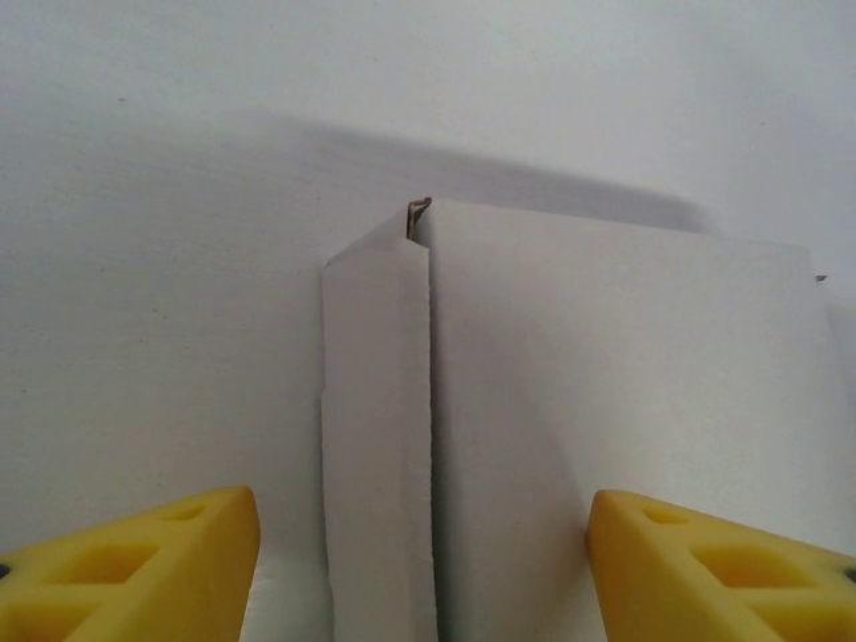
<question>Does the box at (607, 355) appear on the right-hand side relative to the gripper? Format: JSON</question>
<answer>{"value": true}</answer>
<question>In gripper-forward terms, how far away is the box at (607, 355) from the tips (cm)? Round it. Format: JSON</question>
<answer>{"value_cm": 2}</answer>
